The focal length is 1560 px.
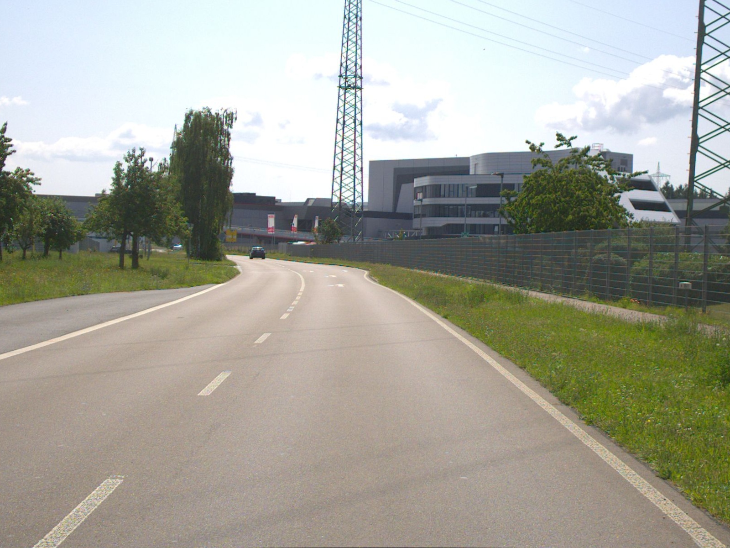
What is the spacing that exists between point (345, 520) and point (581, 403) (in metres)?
7.10

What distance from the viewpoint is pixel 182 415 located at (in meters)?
14.2

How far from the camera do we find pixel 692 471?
10.5 metres

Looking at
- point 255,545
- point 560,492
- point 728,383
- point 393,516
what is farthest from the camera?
point 728,383

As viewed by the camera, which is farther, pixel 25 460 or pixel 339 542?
pixel 25 460

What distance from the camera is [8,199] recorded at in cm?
6951

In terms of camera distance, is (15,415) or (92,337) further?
(92,337)

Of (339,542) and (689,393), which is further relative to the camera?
(689,393)

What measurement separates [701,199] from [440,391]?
48.3 m

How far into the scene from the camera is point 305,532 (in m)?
8.47

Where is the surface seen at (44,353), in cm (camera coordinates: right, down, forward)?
(-448, 110, 2184)

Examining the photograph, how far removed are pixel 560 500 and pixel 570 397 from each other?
6083 millimetres

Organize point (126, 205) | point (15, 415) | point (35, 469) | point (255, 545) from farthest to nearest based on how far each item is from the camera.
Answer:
point (126, 205) → point (15, 415) → point (35, 469) → point (255, 545)

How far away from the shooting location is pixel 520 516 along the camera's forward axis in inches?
352

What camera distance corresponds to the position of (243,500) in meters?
9.42

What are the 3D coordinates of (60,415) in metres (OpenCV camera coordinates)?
(-2.73, 1.26, 14.06)

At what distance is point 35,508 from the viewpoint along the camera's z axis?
9117 mm

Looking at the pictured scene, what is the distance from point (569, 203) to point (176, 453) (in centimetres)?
4966

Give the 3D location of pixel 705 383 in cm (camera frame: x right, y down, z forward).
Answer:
(373, 119, 1711)

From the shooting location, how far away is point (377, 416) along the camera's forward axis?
14.1m

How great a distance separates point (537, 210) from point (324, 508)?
2266 inches

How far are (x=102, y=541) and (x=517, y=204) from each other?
59698 millimetres

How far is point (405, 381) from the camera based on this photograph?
17.8 meters
